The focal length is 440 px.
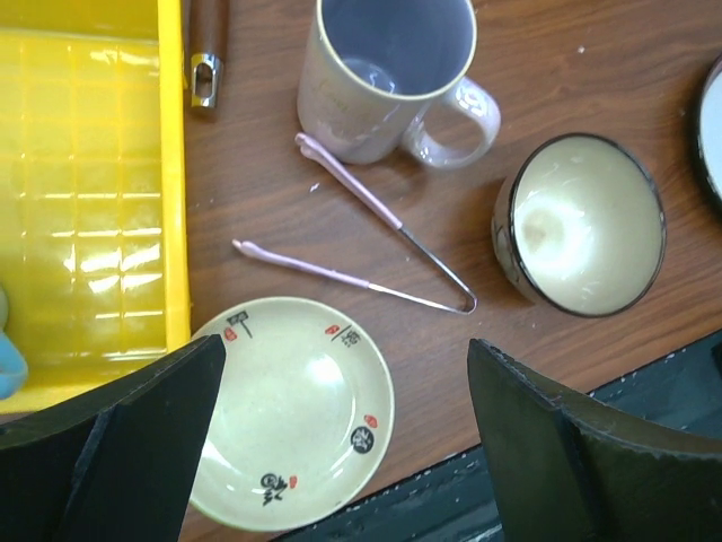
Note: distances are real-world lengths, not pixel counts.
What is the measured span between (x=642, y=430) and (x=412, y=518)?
0.964 ft

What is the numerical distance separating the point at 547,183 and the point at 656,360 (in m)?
0.195

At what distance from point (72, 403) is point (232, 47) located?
300mm

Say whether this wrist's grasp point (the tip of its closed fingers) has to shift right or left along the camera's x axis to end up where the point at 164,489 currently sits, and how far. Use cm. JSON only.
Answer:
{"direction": "left", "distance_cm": 4.0}

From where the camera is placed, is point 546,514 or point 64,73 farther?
point 64,73

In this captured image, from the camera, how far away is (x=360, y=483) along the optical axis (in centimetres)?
29.5

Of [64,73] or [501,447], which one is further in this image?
[64,73]

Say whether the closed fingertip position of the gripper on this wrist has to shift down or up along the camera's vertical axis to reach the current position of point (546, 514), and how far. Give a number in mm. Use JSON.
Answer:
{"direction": "down", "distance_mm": 23}

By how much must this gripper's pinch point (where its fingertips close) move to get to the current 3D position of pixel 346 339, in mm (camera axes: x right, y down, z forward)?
(-7, 20, 156)

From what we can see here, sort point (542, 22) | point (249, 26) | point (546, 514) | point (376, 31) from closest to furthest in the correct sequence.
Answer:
point (546, 514), point (376, 31), point (249, 26), point (542, 22)

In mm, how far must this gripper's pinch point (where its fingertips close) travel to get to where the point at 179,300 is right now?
132

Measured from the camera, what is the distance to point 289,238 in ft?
1.041

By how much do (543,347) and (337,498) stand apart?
0.200 meters

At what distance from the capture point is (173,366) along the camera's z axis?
110mm

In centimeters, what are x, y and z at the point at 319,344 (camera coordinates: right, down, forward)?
(-3.4, 4.9, 30.6)

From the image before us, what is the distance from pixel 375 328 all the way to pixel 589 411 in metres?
0.246

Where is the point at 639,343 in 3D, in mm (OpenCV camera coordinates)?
(240, 61, 386)

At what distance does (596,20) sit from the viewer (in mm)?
395

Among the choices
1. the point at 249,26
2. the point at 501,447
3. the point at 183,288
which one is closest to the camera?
the point at 501,447

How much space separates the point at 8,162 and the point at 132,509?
11.24 inches

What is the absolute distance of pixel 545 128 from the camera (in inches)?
14.78

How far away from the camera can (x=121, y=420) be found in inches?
3.31

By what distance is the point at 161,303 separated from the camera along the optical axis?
292 millimetres

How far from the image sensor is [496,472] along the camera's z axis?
11.6 centimetres

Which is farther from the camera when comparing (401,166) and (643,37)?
(643,37)

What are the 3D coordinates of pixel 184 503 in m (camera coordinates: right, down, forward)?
(-0.048, 0.060, 0.115)

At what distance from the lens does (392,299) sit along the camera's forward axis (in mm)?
333
